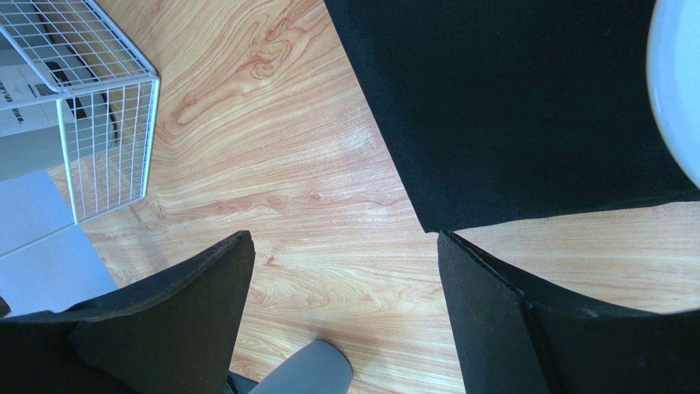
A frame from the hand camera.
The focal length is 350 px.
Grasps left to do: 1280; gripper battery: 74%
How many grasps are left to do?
1280 grasps
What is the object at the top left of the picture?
It is a white wire rack or basket with a grid pattern.
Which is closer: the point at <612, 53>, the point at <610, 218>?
the point at <612, 53>
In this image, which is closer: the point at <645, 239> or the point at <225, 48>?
the point at <645, 239>
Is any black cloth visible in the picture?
Yes, there is.
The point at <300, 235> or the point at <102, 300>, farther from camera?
the point at <300, 235>
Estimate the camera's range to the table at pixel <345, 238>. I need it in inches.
approx. 10.4 inches
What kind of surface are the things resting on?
They are on a light brown surface with a wood-grain pattern.
